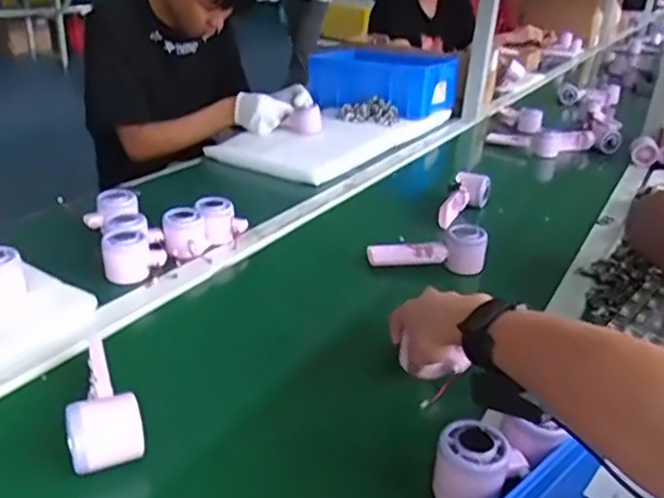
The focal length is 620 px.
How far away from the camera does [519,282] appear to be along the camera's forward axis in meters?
1.137

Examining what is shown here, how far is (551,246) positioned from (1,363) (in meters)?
0.885

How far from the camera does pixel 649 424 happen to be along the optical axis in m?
0.317

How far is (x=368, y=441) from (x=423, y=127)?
42.71 inches

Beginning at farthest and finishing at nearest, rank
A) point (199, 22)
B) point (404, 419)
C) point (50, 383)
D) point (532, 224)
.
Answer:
1. point (199, 22)
2. point (532, 224)
3. point (404, 419)
4. point (50, 383)

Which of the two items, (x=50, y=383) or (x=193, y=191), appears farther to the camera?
(x=193, y=191)

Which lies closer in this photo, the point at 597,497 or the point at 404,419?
the point at 597,497

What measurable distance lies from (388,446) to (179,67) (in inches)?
44.83

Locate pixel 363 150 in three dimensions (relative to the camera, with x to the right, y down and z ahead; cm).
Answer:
(7.5, -23.3, 145.8)

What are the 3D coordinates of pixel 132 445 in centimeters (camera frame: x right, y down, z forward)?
(-16.5, 16.2, 51.1)

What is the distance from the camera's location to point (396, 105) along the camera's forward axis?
1567mm

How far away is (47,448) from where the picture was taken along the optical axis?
58.9 cm

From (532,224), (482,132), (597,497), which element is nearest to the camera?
(597,497)

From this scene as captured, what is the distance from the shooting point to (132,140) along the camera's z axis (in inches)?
58.98

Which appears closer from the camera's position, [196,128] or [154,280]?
[154,280]

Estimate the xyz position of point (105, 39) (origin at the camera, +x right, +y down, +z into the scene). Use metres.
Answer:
(-0.515, -0.476, 1.405)

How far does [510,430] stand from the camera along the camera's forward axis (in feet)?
1.763

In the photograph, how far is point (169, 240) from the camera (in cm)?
85.8

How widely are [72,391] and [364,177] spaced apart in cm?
78.6

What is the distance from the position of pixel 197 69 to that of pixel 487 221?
899 mm

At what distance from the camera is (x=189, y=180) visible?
1248 mm

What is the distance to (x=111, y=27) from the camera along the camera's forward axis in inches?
55.09

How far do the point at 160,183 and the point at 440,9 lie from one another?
173.3cm
